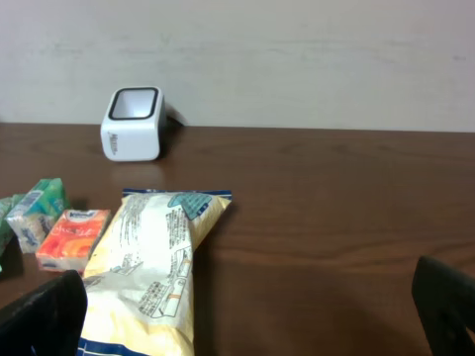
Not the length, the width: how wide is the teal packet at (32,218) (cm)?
4.3 cm

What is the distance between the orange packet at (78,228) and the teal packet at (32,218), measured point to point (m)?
0.045 m

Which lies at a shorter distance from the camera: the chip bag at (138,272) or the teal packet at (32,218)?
The chip bag

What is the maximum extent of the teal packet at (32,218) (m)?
0.070 m

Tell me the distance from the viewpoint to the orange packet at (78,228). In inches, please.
13.0 in

